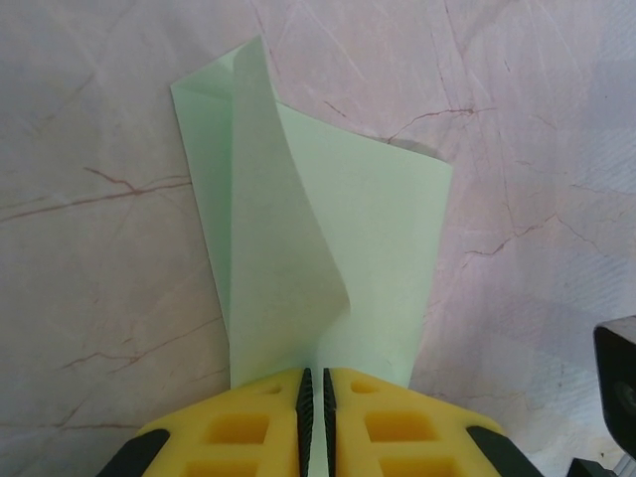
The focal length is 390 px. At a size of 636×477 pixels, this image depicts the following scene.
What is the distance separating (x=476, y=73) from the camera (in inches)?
4.43

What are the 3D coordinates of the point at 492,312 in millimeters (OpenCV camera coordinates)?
(69, 28, 148)

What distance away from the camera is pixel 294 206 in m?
0.080

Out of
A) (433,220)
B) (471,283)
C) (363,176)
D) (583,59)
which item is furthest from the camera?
(583,59)

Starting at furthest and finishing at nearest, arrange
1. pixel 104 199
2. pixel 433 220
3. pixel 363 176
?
pixel 433 220 → pixel 363 176 → pixel 104 199

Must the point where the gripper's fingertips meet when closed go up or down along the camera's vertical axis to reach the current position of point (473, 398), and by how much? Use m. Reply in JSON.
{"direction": "down", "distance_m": 0.028}

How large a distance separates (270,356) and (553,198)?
14.1 cm

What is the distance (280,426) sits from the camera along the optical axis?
0.064 meters

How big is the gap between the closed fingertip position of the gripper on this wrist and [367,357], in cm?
1.8

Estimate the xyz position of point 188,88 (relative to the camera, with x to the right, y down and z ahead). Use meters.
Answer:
(-0.021, -0.025, 0.065)

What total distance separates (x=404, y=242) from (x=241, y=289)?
47 mm

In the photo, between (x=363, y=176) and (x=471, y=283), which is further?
(x=471, y=283)

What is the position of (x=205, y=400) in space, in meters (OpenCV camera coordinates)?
(-0.020, 0.030, 0.073)

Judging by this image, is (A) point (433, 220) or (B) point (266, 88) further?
(A) point (433, 220)

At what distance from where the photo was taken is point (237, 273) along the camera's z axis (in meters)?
0.077

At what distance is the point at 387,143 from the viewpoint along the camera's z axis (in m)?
0.096

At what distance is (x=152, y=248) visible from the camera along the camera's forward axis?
0.066 metres

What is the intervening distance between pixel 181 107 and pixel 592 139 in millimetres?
189

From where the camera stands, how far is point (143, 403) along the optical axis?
0.231 ft

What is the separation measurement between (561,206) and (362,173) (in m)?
0.126

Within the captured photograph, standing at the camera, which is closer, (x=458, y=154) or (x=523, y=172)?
(x=458, y=154)

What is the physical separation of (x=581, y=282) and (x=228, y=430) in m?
0.209

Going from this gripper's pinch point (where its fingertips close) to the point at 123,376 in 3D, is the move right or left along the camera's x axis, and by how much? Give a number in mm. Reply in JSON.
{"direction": "left", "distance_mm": 34}

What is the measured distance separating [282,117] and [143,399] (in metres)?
0.059

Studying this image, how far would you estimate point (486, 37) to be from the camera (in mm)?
112

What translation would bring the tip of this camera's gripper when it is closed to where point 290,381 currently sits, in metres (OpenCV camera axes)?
(-0.005, -0.006, -0.013)

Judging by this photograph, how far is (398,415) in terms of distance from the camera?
0.070 m
